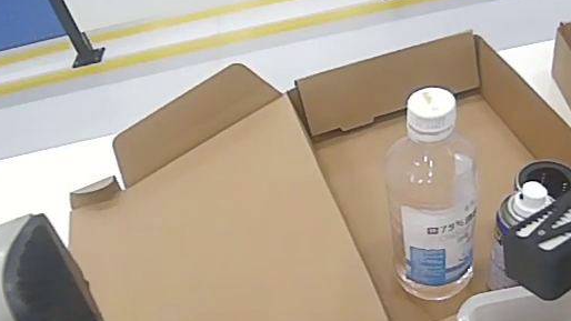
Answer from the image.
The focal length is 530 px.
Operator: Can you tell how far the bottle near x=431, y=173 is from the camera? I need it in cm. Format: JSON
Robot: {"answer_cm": 35.2}
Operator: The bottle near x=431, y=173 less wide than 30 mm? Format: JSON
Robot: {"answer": false}
